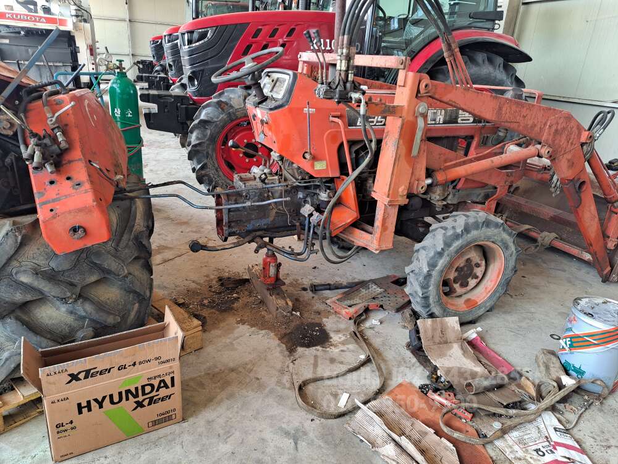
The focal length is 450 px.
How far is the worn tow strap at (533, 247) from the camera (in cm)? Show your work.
Endpoints: (516, 235), (557, 235)
Actual size ≈ 35.5 cm
Size in pixels = 557 − 516 = 41 px
Depth = focal length × actual size / size in pixels = 450 × 35.5 / 41 = 389.6 cm
